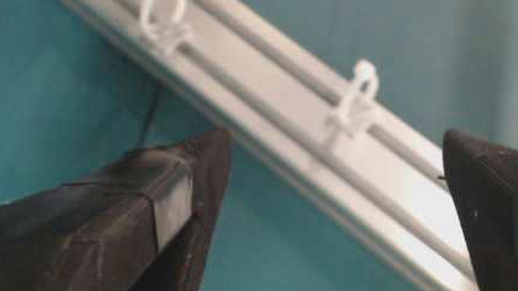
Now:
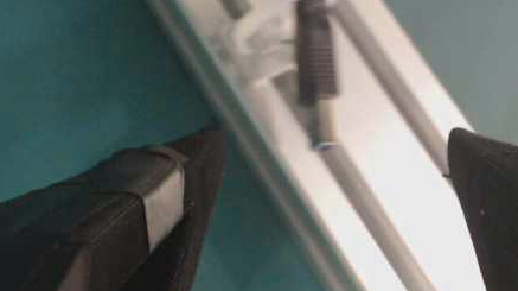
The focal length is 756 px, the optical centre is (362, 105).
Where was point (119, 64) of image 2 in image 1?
[100, 73]
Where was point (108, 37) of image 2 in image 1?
[91, 62]
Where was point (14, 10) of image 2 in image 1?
[38, 64]
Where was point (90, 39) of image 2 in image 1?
[82, 66]
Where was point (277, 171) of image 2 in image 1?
[191, 89]
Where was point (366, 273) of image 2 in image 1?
[246, 120]
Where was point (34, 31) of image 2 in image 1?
[52, 71]
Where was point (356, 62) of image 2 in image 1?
[217, 26]
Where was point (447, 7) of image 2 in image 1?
out of view
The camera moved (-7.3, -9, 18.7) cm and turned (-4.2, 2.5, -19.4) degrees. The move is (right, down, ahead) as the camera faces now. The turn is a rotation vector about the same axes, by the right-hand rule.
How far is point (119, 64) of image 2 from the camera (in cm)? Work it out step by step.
Match in image 1: (100, 73)
Lens distortion: small
With the camera's turn undone = (100, 73) rotated by (4.2, -2.5, 19.4) degrees = (96, -76)
Disparity in y = -76 − 64 = -140 px
Pixels from centre = -76 − 105 = -181 px
Depth = (focal length × move down − pixels from centre × move ahead) / disparity = (756 × (-9) − (-181) × 18.7) / (-140) = (-6804 − (-3384.7)) / (-140) = -3419.3 / (-140) = 24.4 cm
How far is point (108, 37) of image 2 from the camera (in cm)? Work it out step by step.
Match in image 1: (91, 62)
Lens distortion: small
With the camera's turn undone = (91, 62) rotated by (4.2, -2.5, 19.4) degrees = (91, -90)
Disparity in y = -90 − 37 = -127 px
Pixels from centre = -90 − 105 = -195 px
Depth = (focal length × move down − pixels from centre × move ahead) / disparity = (756 × (-9) − (-195) × 18.7) / (-127) = (-6804 − (-3646.5)) / (-127) = -3157.5 / (-127) = 24.9 cm
